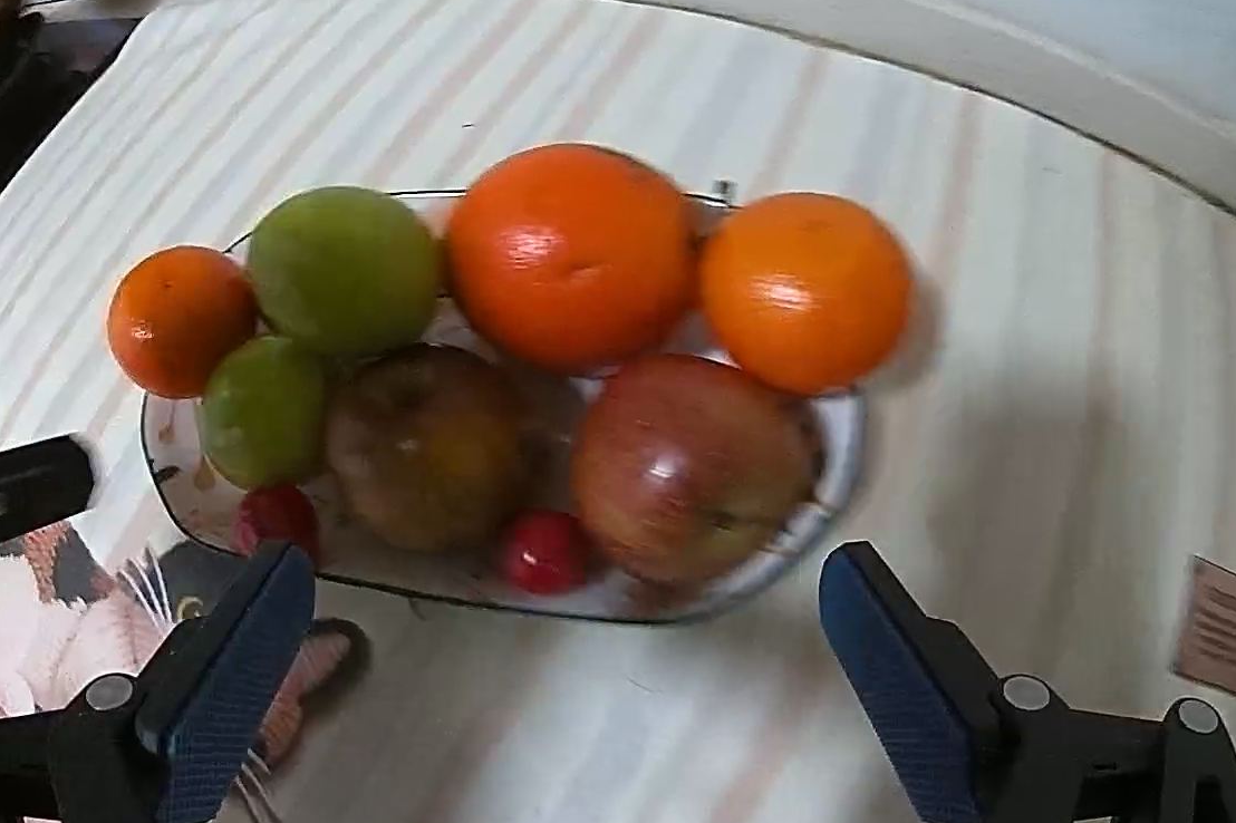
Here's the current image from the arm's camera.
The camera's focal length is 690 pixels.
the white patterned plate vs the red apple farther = The white patterned plate
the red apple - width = 65 millimetres
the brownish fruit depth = 188 millimetres
